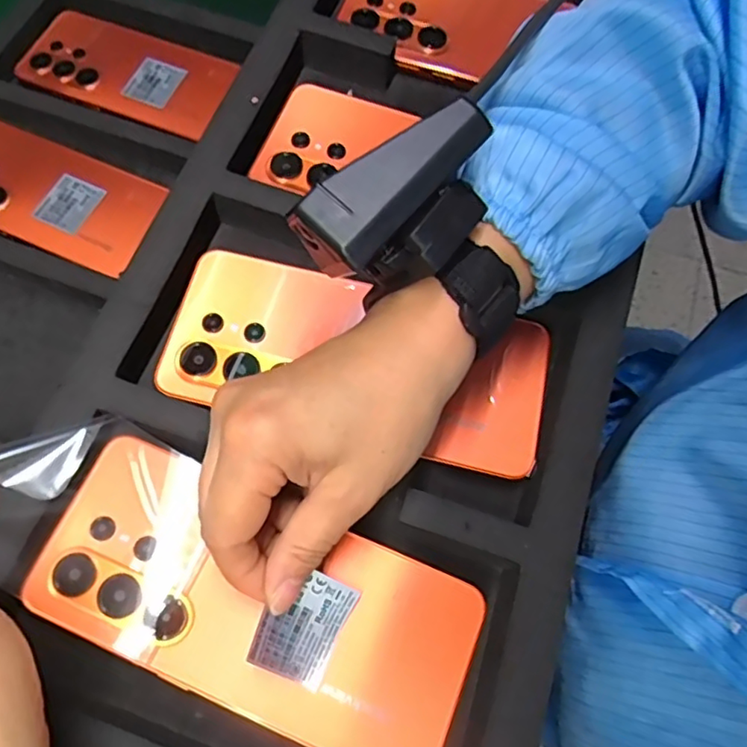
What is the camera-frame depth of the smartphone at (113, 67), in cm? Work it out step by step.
Edges: (34, 41), (220, 103)
Actual size across the line of sight: about 14.8 cm
Apparent size = sqrt((220 - 34)^2 + (103 - 41)^2) = 196 px
Focal length: about 590 px
Distance from the camera = focal length * actual size / apparent size = 590 * 14.8 / 196 = 44.6 cm
